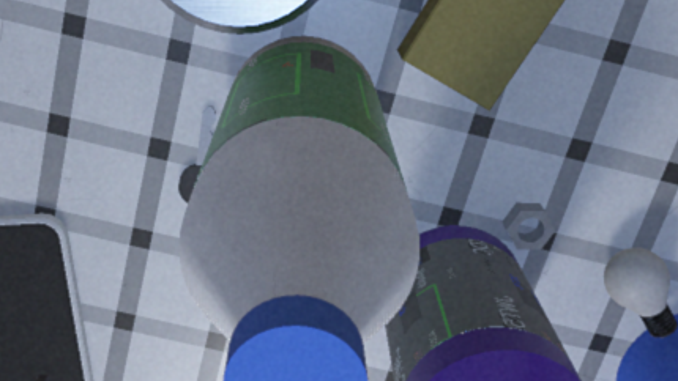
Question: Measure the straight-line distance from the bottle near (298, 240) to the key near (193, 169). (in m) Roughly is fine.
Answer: 0.19 metres

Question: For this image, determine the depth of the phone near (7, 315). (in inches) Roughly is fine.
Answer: 15 inches

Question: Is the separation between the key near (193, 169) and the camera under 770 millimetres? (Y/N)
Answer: Y

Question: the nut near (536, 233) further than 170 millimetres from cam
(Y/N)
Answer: Y

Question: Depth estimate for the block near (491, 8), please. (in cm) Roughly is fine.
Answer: 33 centimetres

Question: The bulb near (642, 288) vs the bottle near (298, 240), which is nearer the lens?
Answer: The bottle

